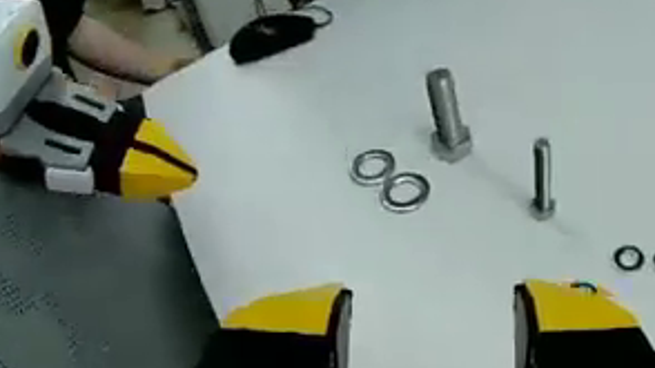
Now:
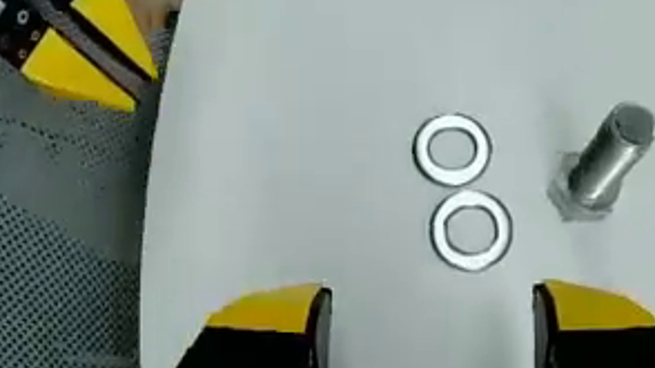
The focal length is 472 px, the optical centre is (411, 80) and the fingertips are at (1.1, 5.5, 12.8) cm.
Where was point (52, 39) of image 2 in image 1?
[134, 153]
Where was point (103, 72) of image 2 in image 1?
[172, 167]
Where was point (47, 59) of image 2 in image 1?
[137, 162]
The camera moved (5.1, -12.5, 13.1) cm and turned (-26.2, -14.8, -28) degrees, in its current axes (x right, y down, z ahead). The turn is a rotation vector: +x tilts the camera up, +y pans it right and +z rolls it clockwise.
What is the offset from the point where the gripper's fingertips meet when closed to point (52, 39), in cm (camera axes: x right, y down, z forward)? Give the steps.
Same point in image 1: (134, 153)
Lens distortion: too large to triangulate
Estimated depth ≈ 13.6 cm
Right of the camera ≈ -13.2 cm
Down from the camera ≈ -1.5 cm
From the fingertips = (right, down, depth) - fingertips = (-13.2, -1.5, 13.6) - (1.1, 5.5, 12.8) = (-14.3, -7.0, 0.8) cm
If I closed now, would that point be between the fingertips? no
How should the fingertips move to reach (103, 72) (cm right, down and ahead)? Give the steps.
Same point in image 1: (172, 167)
Lens distortion: significant, but it mostly cancels in the depth
Corrected for the turn = (172, 167) rotated by (26.2, 14.8, 28) degrees = (337, -137)
Shift in x = 337 - 103 = 234 px
Pixels from centre = 337 - 411 = -74 px
Depth = (focal length × move right - pixels from centre × move ahead) / shift = (472 × 5.1 - (-74) × 13.1) / 234 = (2407.2 - (-969.4)) / 234 = 3376.6 / 234 = 14.4 cm
Right of the camera ≈ -11.1 cm
Down from the camera ≈ -0.3 cm
From the fingertips = (right, down, depth) - fingertips = (-11.1, -0.3, 14.4) - (1.1, 5.5, 12.8) = (-12.2, -5.8, 1.6) cm
If I closed now, would that point be between the fingertips? no
